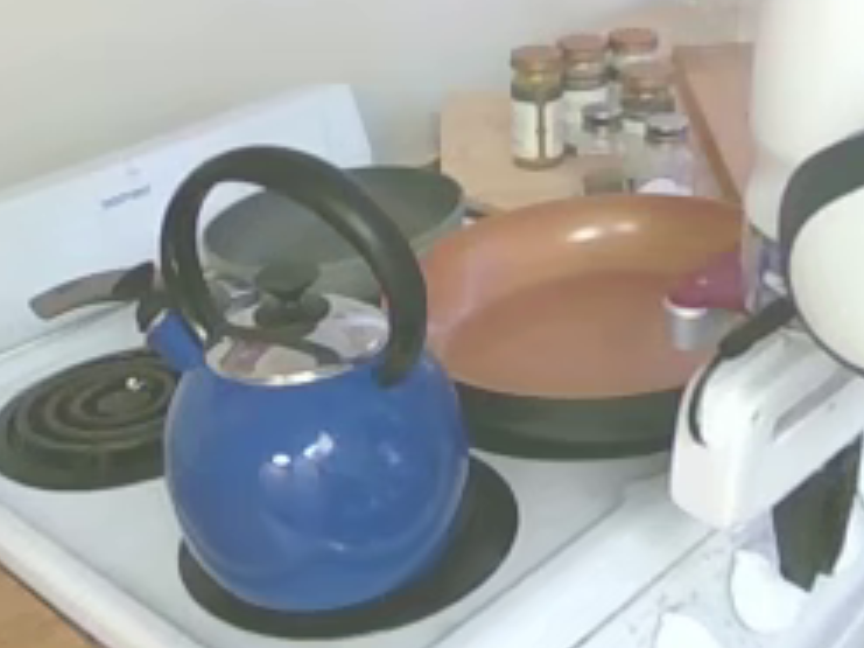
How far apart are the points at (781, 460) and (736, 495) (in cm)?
3.3
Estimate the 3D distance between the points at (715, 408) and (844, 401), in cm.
8.9
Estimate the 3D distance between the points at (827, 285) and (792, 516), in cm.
26.2
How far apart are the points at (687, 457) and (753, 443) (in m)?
0.031
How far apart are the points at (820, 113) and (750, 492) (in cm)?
17.4
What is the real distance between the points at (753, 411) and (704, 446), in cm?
2.8
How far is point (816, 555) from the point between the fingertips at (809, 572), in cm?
3.2
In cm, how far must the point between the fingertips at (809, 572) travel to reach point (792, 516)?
5.1
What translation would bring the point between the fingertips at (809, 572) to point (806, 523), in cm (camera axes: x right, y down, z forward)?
-1.2, -3.5, -3.6
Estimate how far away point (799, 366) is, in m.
0.606
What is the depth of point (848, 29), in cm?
54.2
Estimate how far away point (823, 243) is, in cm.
47.2
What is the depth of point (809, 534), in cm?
69.2
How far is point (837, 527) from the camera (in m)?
0.706
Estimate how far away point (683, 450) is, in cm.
61.3
